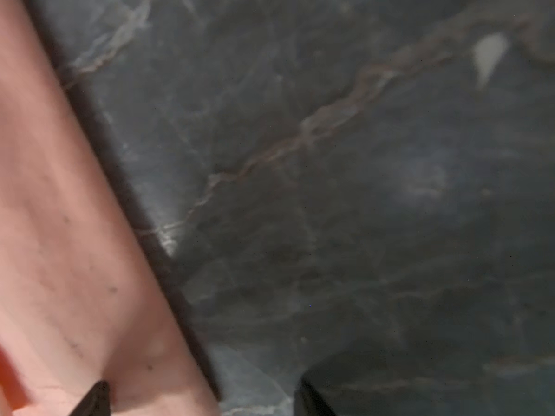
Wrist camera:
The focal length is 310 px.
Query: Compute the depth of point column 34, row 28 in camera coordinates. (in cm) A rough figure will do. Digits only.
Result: 6
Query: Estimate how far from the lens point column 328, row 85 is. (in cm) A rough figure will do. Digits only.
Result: 7
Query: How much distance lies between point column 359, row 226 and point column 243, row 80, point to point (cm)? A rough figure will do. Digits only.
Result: 4
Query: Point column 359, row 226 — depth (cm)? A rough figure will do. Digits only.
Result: 8
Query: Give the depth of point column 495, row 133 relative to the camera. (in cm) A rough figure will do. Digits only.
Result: 7
